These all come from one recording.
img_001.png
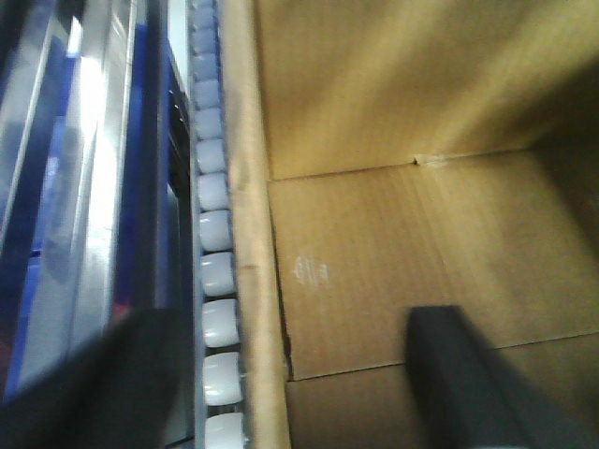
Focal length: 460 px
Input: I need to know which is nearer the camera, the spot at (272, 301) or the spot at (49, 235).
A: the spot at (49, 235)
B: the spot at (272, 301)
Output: B: the spot at (272, 301)
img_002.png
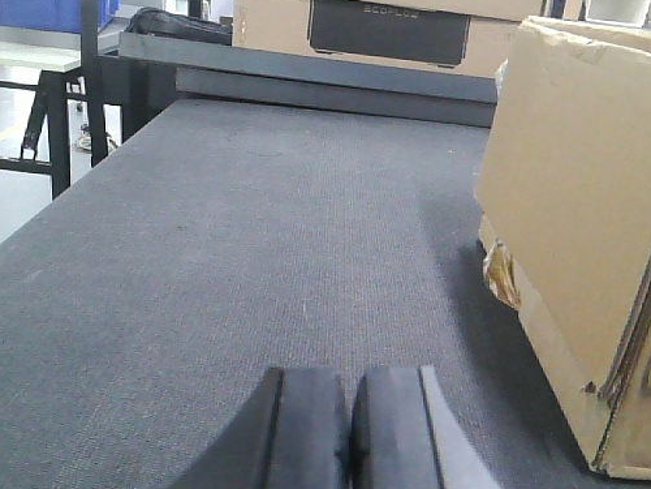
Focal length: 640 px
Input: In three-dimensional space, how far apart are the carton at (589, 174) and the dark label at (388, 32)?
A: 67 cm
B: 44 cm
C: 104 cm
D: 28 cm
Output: A: 67 cm
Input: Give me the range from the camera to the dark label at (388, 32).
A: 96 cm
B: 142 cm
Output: A: 96 cm
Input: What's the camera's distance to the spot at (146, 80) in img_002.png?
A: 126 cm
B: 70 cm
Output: A: 126 cm
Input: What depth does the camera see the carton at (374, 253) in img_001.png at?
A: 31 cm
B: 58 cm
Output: A: 31 cm
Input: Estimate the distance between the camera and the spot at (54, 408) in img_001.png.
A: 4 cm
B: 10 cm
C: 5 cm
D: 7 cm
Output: D: 7 cm
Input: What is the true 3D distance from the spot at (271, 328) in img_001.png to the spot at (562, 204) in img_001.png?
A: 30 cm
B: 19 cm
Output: A: 30 cm
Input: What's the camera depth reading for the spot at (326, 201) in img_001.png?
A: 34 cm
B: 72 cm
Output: A: 34 cm
